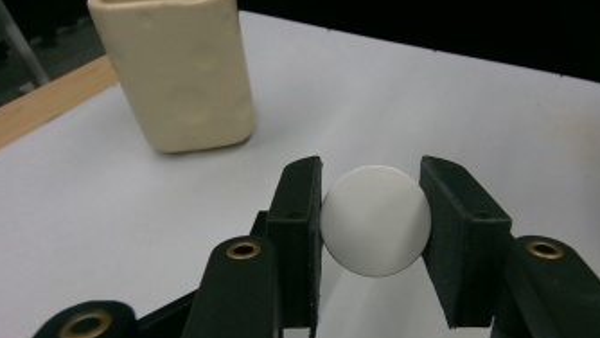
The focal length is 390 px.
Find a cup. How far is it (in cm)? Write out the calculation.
Location: (178, 72)
Endpoints: (118, 76), (244, 55)
Apparent size = sqrt((244 - 118)^2 + (76 - 55)^2) = 128 px
Physical size ≈ 7.8 cm
Distance = focal length * physical size / apparent size = 390 * 7.8 / 128 = 23.8 cm
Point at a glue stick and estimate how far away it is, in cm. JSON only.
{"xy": [376, 222], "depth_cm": 8.8}
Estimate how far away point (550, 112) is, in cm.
32.9
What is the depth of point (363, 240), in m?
0.088
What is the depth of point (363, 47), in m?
0.414
